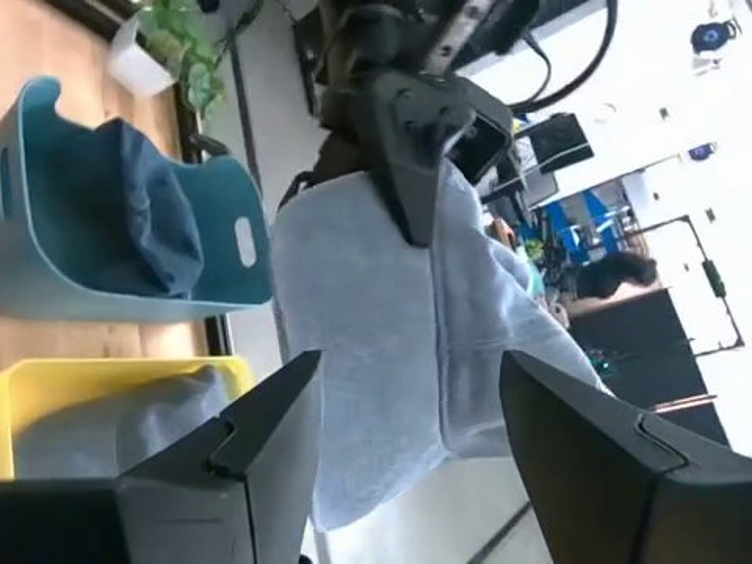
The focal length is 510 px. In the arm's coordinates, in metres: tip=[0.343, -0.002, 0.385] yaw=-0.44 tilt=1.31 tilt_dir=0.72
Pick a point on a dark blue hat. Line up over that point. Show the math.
Dark blue hat: at (152, 212)
Spot straight below the gripper: left of the image
Offset right in the image ≈ 0.054 m
Offset up in the image ≈ 0.285 m
Image right, in the arm's axes = (cos(yaw), sin(yaw)) = (cos(-0.44), sin(-0.44)) = (0.905, -0.426)
Image up, in the arm's axes = (-sin(yaw), cos(yaw)) = (0.426, 0.905)
Move = offset right · image right + offset up · image up = 0.054 · (0.905, -0.426) + 0.285 · (0.426, 0.905) = (0.170, 0.235) m
Target = tip + move = (0.343, -0.002) + (0.170, 0.235) = (0.513, 0.233) m
Distance to move = √(0.170² + 0.235²) = 0.290 m
Lined up already (within 0.02 m)? 0.290 ≥ 0.02, so no
